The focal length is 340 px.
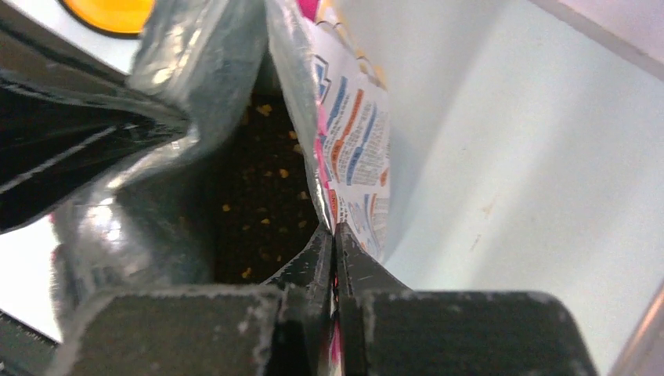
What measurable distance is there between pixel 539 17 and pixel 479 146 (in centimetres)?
19.0

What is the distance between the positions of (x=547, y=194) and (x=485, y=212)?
88mm

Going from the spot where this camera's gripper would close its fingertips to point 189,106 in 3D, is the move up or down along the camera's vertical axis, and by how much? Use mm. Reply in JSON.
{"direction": "up", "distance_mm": 55}

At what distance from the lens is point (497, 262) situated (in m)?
0.45

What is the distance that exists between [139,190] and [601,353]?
0.58 meters

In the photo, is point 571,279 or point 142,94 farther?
point 571,279

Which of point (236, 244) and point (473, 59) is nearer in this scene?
point (236, 244)

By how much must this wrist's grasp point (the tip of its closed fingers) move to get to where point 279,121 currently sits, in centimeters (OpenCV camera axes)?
(-5.0, -8.0, 16.0)

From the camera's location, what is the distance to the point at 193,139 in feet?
0.53

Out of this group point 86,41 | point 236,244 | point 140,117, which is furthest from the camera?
point 86,41

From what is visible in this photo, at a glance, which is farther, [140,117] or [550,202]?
[550,202]

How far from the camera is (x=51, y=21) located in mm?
429

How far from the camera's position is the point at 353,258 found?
99mm

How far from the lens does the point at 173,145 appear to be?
154 mm

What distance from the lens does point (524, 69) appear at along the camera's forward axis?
0.44 metres

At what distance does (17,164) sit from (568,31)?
572 millimetres

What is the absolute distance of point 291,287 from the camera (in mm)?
79

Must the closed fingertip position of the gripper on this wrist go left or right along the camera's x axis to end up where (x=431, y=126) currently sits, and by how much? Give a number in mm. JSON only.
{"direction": "right", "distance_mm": 127}

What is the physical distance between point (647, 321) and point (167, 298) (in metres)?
0.64

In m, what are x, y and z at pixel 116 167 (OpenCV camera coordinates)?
(-0.091, -0.009, 0.140)

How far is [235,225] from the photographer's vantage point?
1.030ft

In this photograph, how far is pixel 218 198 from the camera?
0.31 meters

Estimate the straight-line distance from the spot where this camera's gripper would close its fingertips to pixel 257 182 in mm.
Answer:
181

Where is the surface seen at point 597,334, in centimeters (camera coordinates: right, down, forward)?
(35.5, 19.7, 45.1)

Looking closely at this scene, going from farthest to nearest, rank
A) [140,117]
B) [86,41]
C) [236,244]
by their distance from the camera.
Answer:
1. [86,41]
2. [236,244]
3. [140,117]

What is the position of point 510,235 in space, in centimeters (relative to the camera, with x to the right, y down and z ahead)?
(23.4, 6.2, 44.5)

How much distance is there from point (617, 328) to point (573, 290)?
0.265 ft
